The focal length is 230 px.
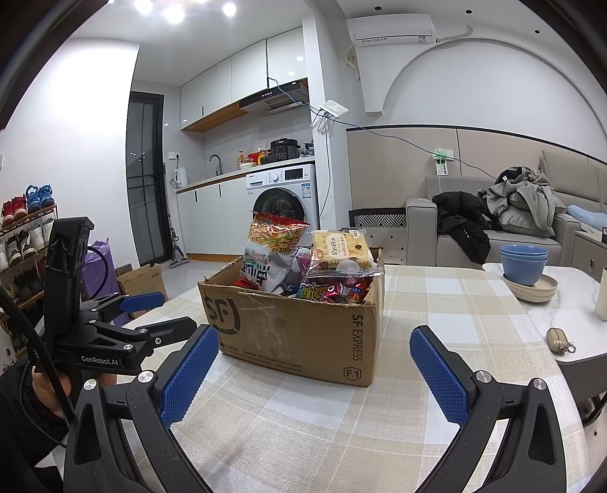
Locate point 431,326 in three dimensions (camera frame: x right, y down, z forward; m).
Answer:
(0.188, 0.102, 0.327)

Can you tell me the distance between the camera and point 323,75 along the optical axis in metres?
1.56

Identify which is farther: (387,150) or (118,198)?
(387,150)

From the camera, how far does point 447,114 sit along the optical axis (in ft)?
5.57

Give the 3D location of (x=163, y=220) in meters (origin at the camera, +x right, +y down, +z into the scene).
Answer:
(-1.962, -0.539, 2.558)

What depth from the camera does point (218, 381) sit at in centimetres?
25.1

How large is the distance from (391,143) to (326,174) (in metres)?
0.80

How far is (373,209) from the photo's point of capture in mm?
2255

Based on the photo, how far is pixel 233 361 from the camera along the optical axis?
0.944 feet

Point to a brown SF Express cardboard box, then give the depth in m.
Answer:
[304,334], 0.233 m

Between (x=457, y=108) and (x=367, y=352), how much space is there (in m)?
2.59

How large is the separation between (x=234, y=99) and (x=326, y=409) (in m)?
2.90

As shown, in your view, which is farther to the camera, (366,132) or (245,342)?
(366,132)

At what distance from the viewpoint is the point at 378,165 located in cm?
209.4

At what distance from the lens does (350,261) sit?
23.9 centimetres

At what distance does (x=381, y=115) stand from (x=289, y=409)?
252.8 cm

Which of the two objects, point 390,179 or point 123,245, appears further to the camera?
point 390,179

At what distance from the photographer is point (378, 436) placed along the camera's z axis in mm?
168
